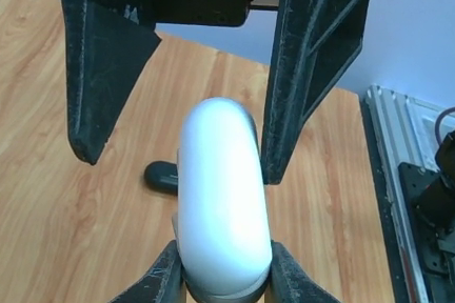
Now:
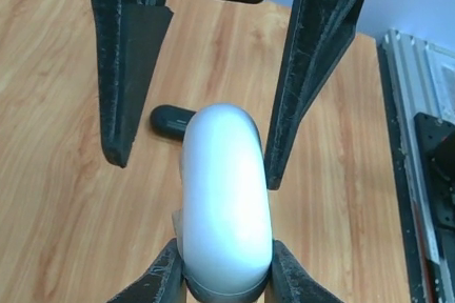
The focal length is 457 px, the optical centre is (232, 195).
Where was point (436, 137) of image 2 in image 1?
[420, 185]
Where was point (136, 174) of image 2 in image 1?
[131, 227]
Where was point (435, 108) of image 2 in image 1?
[418, 158]
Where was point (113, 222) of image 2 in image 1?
[108, 274]
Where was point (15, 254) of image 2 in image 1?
out of view
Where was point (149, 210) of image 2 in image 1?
[143, 262]
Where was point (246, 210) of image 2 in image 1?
moved
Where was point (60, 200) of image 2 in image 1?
[57, 254]
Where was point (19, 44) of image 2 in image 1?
[21, 107]
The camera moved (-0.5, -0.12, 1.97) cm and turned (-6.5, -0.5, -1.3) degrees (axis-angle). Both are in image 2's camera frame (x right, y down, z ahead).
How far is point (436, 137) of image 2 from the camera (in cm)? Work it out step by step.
In image 1: (420, 185)
Lens distortion: small
Corrected for the turn = (420, 185) rotated by (6.5, 0.5, 1.3) degrees = (427, 137)
Parallax in x = 427 - 436 = -9 px, too small to triangulate
Depth by eye ~ 65.0 cm
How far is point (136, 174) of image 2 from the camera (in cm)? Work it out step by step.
In image 1: (131, 227)
Lens distortion: small
Corrected for the turn = (131, 227) rotated by (6.5, 0.5, 1.3) degrees = (135, 173)
Parallax in x = 135 - 136 = -1 px, too small to triangulate
Depth by eye ~ 47.1 cm
